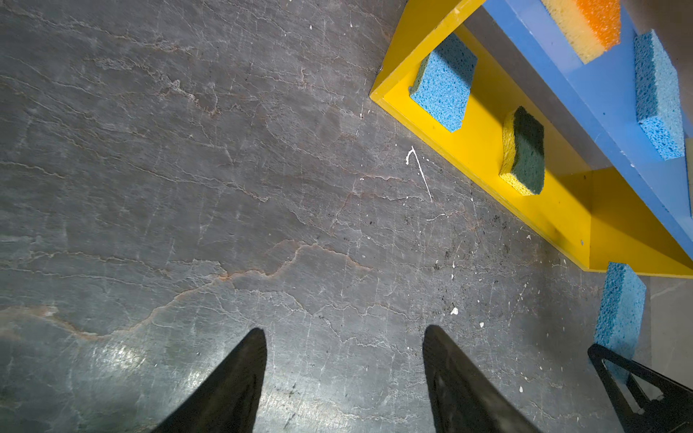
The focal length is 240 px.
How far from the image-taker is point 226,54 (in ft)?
0.708

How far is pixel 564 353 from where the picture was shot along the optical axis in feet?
1.274

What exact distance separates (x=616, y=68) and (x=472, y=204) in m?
0.186

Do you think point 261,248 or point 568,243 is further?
point 568,243

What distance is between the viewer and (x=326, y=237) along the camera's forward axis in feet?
0.769

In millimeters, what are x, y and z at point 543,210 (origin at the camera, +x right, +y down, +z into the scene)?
(325, 6, 395)

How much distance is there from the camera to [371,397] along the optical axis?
233 mm

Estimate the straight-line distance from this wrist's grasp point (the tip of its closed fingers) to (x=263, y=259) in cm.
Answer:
13.3

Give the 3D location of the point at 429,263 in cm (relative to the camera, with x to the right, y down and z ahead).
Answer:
(10.0, 6.4, 28.7)

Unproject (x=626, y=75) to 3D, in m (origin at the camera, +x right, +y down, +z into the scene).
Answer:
(0.298, -0.129, 0.254)

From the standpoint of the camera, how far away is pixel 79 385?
15.0 cm

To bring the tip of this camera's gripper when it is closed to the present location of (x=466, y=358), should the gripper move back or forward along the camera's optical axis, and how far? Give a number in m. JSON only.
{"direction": "back", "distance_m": 0.021}

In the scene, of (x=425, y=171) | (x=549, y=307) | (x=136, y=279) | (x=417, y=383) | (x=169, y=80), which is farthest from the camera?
(x=549, y=307)

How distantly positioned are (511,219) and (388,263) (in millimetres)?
240

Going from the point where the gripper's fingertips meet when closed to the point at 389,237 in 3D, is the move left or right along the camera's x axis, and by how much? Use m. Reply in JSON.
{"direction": "right", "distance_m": 0.050}

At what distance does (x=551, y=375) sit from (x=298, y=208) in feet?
1.483

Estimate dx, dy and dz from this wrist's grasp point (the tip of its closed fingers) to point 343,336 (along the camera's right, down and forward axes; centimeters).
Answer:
(-0.1, 6.5, 13.5)

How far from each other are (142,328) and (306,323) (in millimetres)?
118

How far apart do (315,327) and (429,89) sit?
275 millimetres

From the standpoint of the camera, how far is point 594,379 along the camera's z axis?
41.8 cm

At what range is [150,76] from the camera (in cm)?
18.8

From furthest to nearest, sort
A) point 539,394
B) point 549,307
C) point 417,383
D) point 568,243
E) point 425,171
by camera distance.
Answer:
point 568,243 > point 549,307 > point 539,394 > point 425,171 > point 417,383

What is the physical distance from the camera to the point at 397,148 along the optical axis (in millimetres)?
289

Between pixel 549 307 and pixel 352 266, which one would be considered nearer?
pixel 352 266

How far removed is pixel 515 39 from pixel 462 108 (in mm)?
138

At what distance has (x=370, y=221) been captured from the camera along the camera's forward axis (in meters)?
0.259
